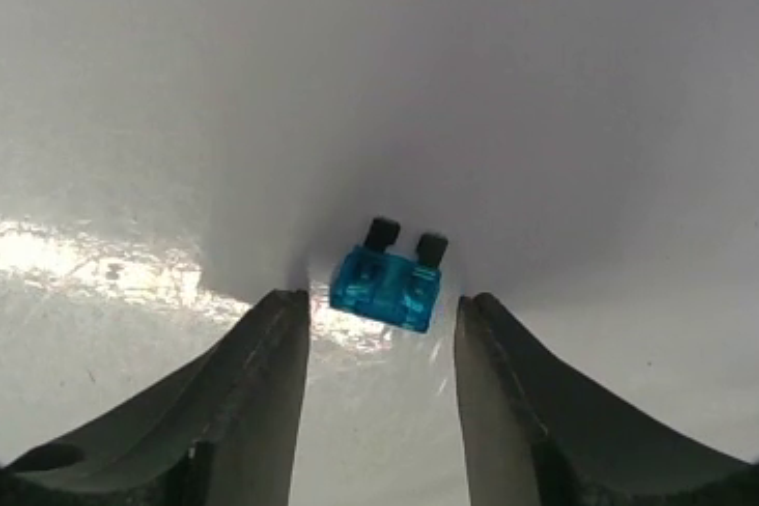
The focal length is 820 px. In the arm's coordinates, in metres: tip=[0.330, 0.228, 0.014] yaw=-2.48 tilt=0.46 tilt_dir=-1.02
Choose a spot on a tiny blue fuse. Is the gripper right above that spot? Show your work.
Tiny blue fuse: at (382, 287)
Going straight down, the gripper lands at: (364, 309)
Gap right in the picture ~ 0.003 m
Gap up in the picture ~ 0.008 m
Picture right, in the arm's axes = (cos(yaw), sin(yaw)) = (cos(-2.48), sin(-2.48)) = (-0.789, -0.614)
Picture up, in the arm's axes = (-sin(yaw), cos(yaw)) = (0.614, -0.789)
Move = gap right * picture right + gap up * picture up = 0.003 * (-0.789, -0.614) + 0.008 * (0.614, -0.789) = (0.003, -0.008) m
New position = tip + move = (0.330, 0.228) + (0.003, -0.008) = (0.333, 0.220) m
Length of the move = sqrt(0.003**2 + (-0.008)**2) = 0.009 m
Lined up (within 0.02 m)? 0.009 < 0.02, so yes
